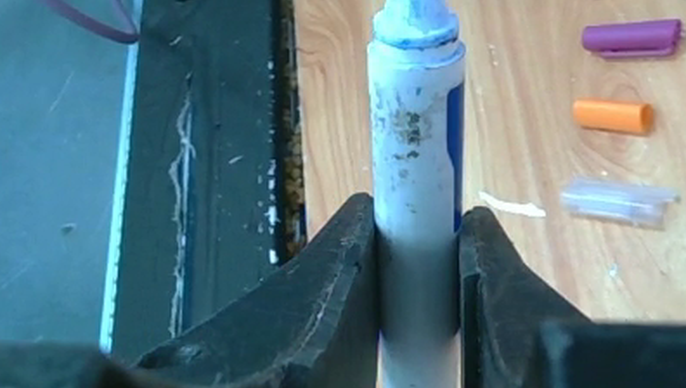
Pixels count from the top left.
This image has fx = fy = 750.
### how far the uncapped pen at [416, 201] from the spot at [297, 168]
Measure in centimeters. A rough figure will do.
~30 centimeters

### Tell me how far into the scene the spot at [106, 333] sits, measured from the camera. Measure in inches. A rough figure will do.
~18 inches

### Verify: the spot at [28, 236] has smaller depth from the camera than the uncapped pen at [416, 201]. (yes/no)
No

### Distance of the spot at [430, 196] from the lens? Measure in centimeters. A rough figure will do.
~11 centimeters

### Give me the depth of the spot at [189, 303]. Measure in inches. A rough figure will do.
~16 inches

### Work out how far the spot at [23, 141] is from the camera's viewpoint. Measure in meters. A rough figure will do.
~0.59 meters

